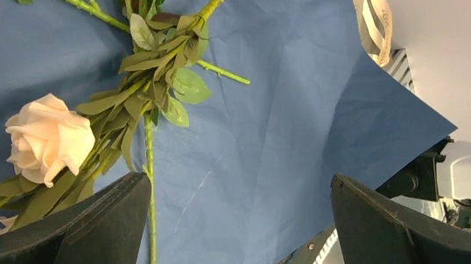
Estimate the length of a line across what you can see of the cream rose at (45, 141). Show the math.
True size ≈ 4.5 cm
Edge pixels: (24, 176), (67, 108)
Apparent size = sqrt((67 - 24)^2 + (176 - 108)^2) = 80 px
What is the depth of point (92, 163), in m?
0.213
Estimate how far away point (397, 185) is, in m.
0.429
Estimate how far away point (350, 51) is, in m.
0.495
